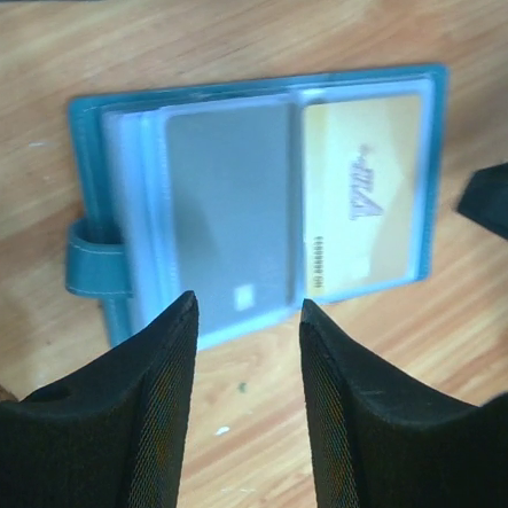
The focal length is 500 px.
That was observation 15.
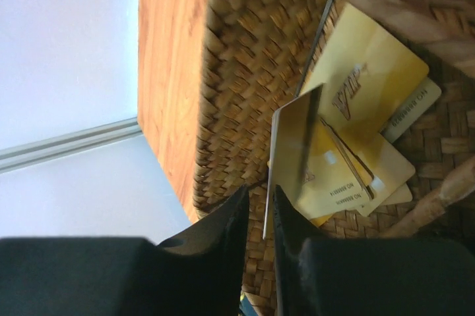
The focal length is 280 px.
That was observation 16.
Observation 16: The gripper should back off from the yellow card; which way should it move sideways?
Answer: left
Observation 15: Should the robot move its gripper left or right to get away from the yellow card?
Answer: left
